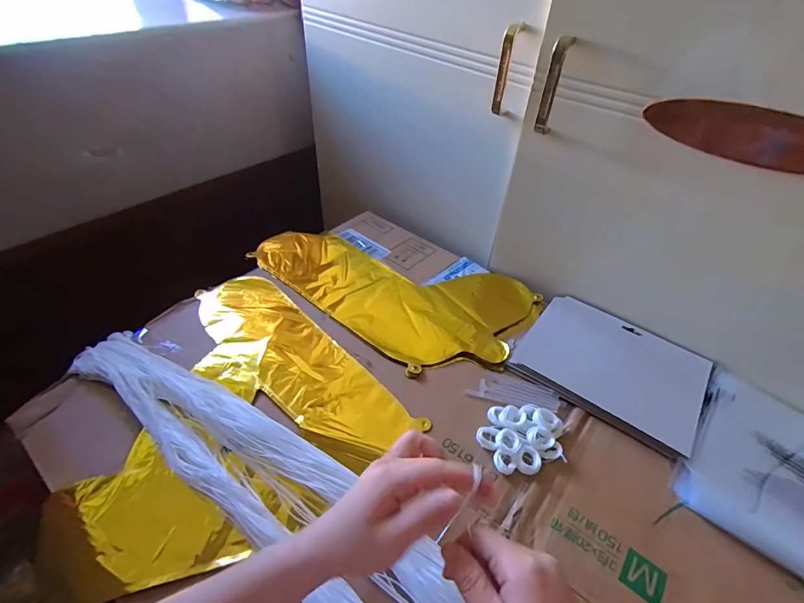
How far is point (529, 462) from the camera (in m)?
0.418
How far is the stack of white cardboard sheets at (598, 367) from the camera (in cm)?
52.2
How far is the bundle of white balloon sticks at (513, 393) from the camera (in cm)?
49.0
